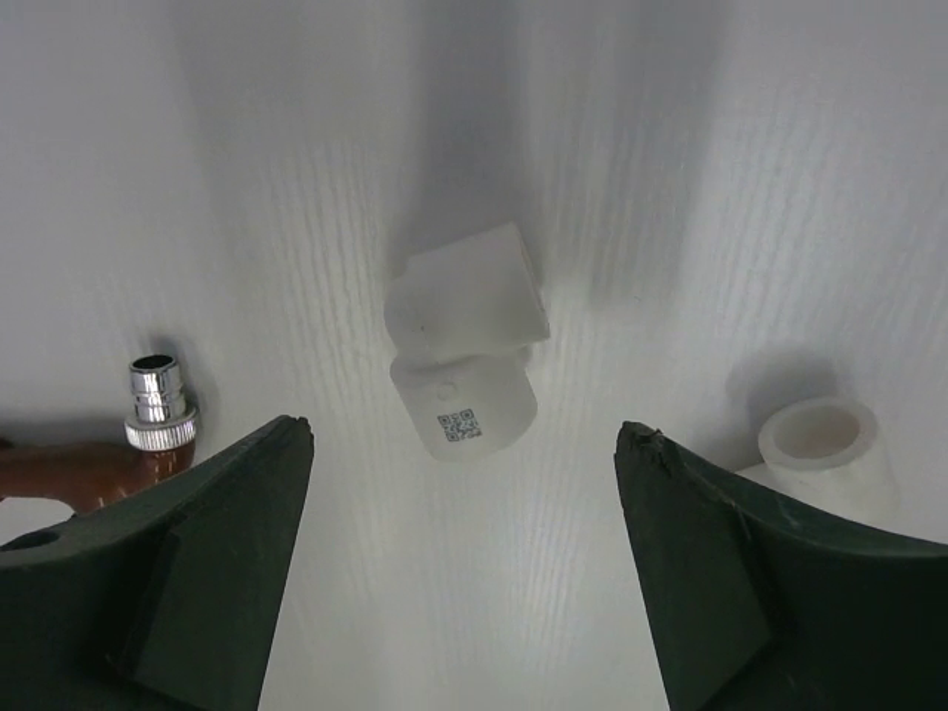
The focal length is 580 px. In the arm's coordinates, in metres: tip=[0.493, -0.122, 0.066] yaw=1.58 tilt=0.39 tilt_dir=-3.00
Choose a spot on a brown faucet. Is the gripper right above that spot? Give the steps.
Brown faucet: at (86, 477)
Going straight down, the gripper lands at: (465, 402)
Gap right in the picture ≈ -0.137 m
Gap up in the picture ≈ -0.048 m
Picture right, in the arm's axes = (cos(yaw), sin(yaw)) = (cos(1.58), sin(1.58)) = (-0.009, 1.000)
Picture up, in the arm's axes = (-sin(yaw), cos(yaw)) = (-1.000, -0.009)
Move = gap right × picture right + gap up × picture up = -0.137 × (-0.009, 1.000) + (-0.048) × (-1.000, -0.009) = (0.049, -0.137) m
Target = tip + move = (0.493, -0.122) + (0.049, -0.137) = (0.542, -0.259) m
Distance to move = √(0.049² + (-0.137)²) = 0.145 m
Lined up (within 0.02 m)? 0.145 ≥ 0.02, so no
